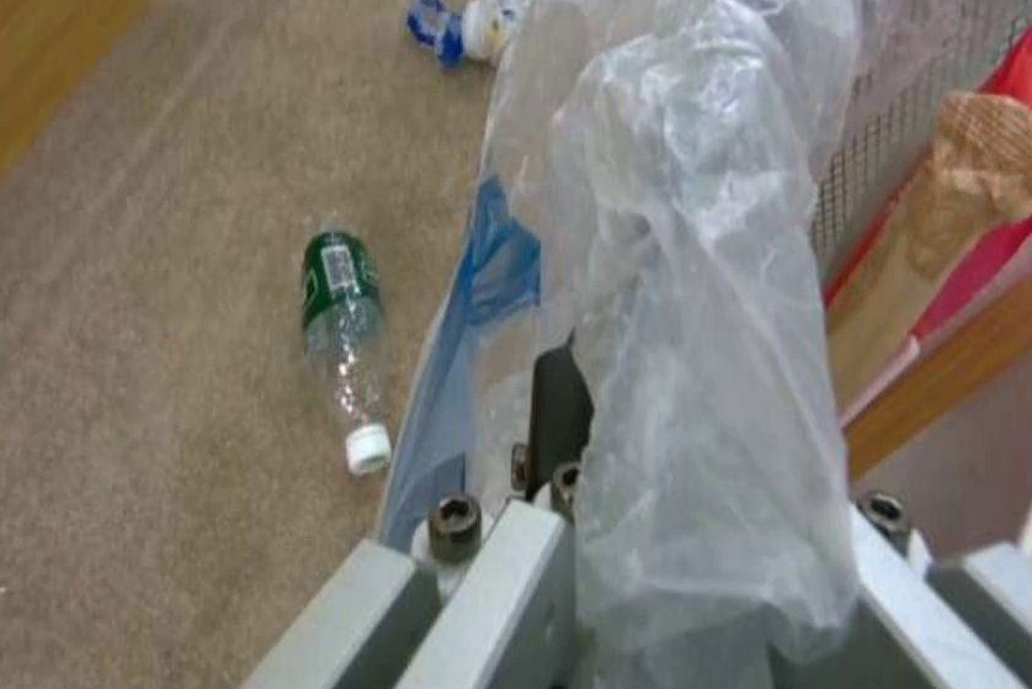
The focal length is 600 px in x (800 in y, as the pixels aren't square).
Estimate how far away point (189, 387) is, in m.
0.47
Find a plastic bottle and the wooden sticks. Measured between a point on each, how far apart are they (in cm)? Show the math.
Plastic bottle: at (340, 349), depth: about 43.4 cm
Wooden sticks: at (989, 343), depth: about 13.9 cm
Difference across the image: about 26.4 cm
Depth difference = 43.4 - 13.9 = 29.5 cm
Straight-line distance = sqrt(difference across the image^2 + depth difference^2) = sqrt(26.4^2 + 29.5^2) = 39.6 cm
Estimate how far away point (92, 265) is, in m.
0.52
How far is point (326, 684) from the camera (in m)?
0.07
